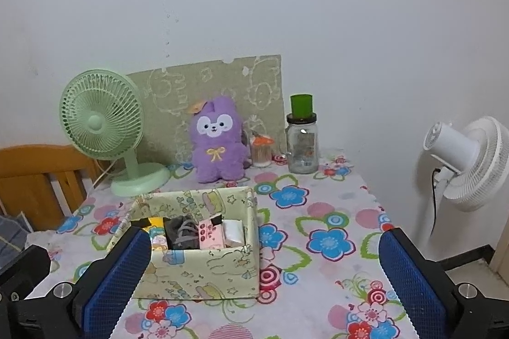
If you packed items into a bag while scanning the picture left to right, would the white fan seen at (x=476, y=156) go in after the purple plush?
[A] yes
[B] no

A

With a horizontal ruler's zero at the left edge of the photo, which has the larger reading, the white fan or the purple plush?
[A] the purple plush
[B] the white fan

B

